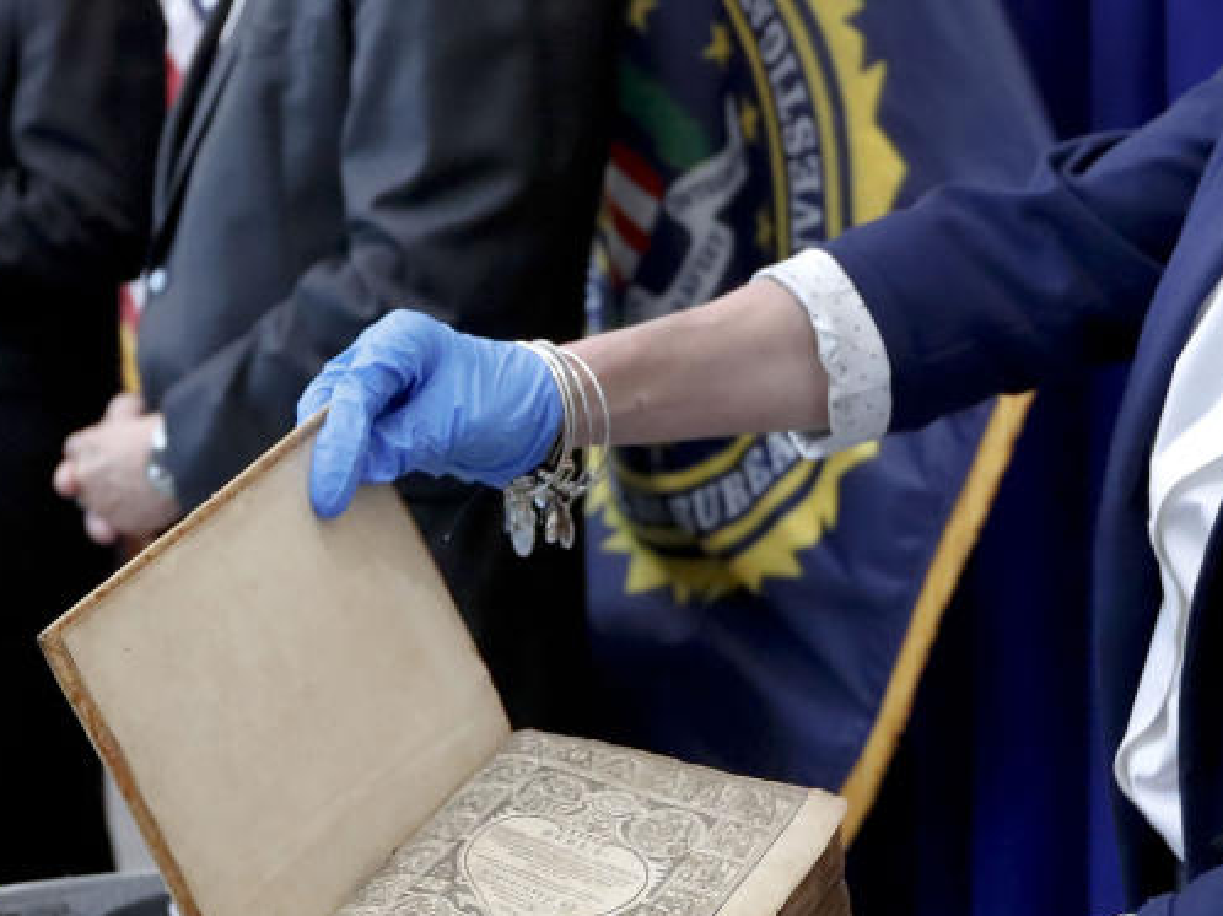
> In the real world, how long is the silver bracelet seen at (x=566, y=458)? Answer in metres.
approx. 0.08 m
> hey which is further back, the open book page seen at (x=566, y=909) or the silver bracelet seen at (x=566, y=458)
the silver bracelet
